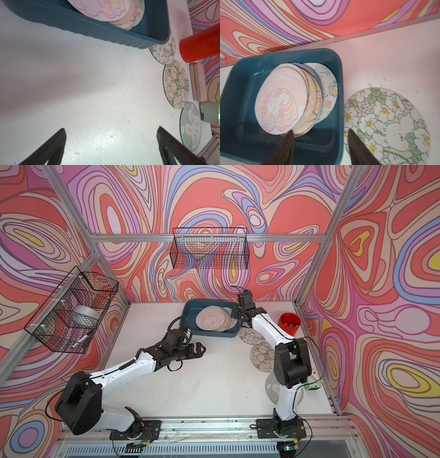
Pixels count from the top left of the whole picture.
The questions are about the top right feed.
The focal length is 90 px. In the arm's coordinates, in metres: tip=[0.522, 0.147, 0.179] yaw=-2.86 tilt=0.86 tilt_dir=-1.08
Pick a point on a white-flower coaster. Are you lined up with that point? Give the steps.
White-flower coaster: pixel (386, 122)
Spot straight below the gripper: (336, 126)
Offset right in the picture: about 0.116 m
Offset up in the picture: about 0.010 m
Picture right, in the arm's axes = (cos(yaw), sin(yaw)) = (cos(-2.86), sin(-2.86)) = (-0.961, -0.278)
Picture up, in the arm's axes = (-sin(yaw), cos(yaw)) = (0.278, -0.961)
Move = offset right * picture right + offset up * picture up = 0.116 * (-0.961, -0.278) + 0.010 * (0.278, -0.961) = (-0.109, -0.042) m
Goal = tip + move = (0.522, 0.147) + (-0.109, -0.042) = (0.413, 0.105) m
Distance to move = sqrt((-0.109)^2 + (-0.042)^2) = 0.117 m
Lined up (within 0.02 m)? 0.117 >= 0.02, so no
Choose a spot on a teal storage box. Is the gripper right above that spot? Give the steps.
Teal storage box: pixel (236, 79)
Spot straight below the gripper: (336, 126)
Offset right in the picture: about -0.315 m
Offset up in the picture: about 0.127 m
Picture right, in the arm's axes = (cos(yaw), sin(yaw)) = (cos(-2.86), sin(-2.86)) = (-0.961, -0.278)
Picture up, in the arm's axes = (-sin(yaw), cos(yaw)) = (0.278, -0.961)
Move = offset right * picture right + offset up * picture up = -0.315 * (-0.961, -0.278) + 0.127 * (0.278, -0.961) = (0.338, -0.034) m
Goal = tip + move = (0.522, 0.147) + (0.338, -0.034) = (0.860, 0.113) m
Distance to move = sqrt(0.338^2 + (-0.034)^2) = 0.340 m
Lined up (within 0.02 m)? 0.340 >= 0.02, so no
